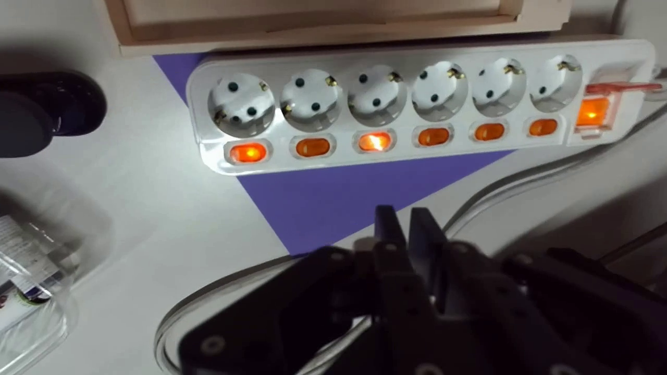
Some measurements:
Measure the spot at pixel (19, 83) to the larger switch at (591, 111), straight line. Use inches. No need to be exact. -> roughly 15 in
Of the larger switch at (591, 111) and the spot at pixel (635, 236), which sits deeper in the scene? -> the spot at pixel (635, 236)
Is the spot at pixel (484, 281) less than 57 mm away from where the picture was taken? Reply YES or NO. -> NO
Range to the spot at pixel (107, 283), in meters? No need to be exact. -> roughly 0.31 m
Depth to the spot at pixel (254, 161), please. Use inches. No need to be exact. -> roughly 10 in
